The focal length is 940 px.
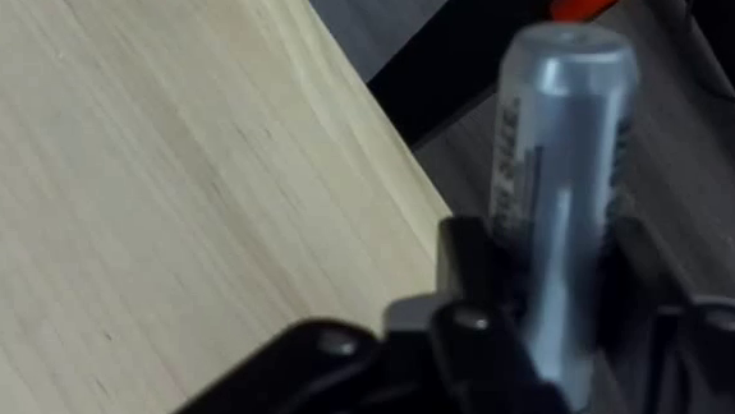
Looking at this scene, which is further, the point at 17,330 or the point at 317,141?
the point at 317,141

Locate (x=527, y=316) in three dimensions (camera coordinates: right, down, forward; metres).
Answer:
(0.028, 0.019, 0.166)

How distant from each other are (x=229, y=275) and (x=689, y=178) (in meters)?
1.308

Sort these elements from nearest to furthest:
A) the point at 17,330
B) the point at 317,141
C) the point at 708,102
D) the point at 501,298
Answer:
the point at 501,298
the point at 17,330
the point at 317,141
the point at 708,102

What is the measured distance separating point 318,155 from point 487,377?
22.1cm

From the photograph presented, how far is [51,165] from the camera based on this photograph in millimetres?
296

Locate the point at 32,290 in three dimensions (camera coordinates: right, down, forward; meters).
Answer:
(-0.101, 0.025, 0.285)

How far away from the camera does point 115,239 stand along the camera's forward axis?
29.8 cm

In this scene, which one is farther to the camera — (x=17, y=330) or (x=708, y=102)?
(x=708, y=102)

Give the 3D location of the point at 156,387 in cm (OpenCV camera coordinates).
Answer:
(-6.5, 5.6, 29.1)

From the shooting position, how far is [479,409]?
0.101 m

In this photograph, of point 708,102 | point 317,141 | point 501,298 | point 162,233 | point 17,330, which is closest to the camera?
point 501,298

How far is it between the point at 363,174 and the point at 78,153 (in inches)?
3.80

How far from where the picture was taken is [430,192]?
340mm

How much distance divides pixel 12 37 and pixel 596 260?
0.219 meters

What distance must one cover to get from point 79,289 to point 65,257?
1.1 cm

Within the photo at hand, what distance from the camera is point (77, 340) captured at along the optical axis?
28.6 cm

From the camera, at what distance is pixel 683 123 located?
150.6cm

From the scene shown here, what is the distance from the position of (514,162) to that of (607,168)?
0.015 metres

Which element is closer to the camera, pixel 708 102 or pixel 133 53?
pixel 133 53

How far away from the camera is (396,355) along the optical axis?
12.9 cm

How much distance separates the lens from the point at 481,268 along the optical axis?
0.148m

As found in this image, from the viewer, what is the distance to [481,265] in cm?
14.9
